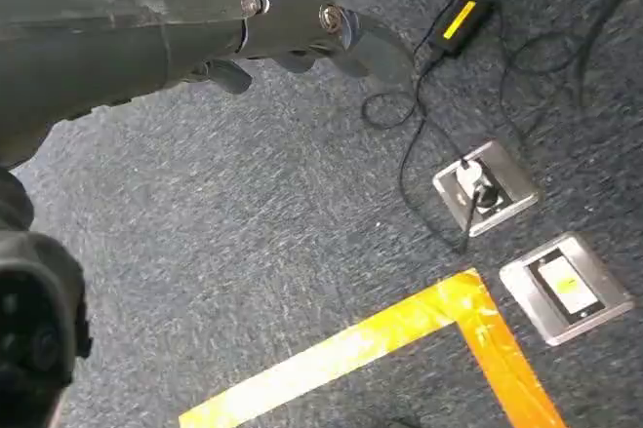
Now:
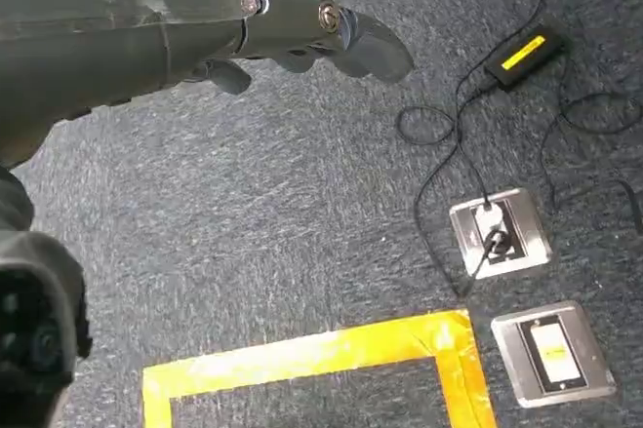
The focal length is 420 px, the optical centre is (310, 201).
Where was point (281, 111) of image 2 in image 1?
[253, 134]
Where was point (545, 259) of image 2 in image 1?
[533, 200]
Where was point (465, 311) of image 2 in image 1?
[473, 270]
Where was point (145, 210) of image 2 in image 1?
[147, 261]
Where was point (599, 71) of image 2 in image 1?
[532, 18]
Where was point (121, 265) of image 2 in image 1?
[135, 321]
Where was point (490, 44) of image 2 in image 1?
[428, 21]
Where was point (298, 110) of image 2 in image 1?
[269, 128]
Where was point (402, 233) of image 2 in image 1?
[394, 214]
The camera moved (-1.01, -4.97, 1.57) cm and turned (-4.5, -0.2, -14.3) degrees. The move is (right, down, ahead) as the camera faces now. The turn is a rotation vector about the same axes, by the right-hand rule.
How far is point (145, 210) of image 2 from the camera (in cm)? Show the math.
Same point in image 1: (147, 261)
Lens distortion: small
With the camera's turn undone = (147, 261) rotated by (4.5, 0.2, 14.3) degrees = (144, 186)
Parallax in y = 186 − 210 = -24 px
Pixels from centre = 186 − 201 = -15 px
Depth = (focal length × move down − pixels from centre × move ahead) / parallax = (420 × (-4.97) − (-15) × 1.57) / (-24) = (-2087.4 − (-23.55)) / (-24) = -2063.85 / (-24) = 86.0 cm
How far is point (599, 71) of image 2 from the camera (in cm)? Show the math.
Same point in image 1: (532, 18)
Lens distortion: small
With the camera's turn undone = (532, 18) rotated by (4.5, 0.2, 14.3) degrees = (585, 41)
Parallax in y = 41 − 71 = -30 px
Pixels from centre = 41 − 201 = -160 px
Depth = (focal length × move down − pixels from centre × move ahead) / parallax = (420 × (-4.97) − (-160) × 1.57) / (-30) = (-2087.4 − (-251.2)) / (-30) = -1836.2 / (-30) = 61.2 cm
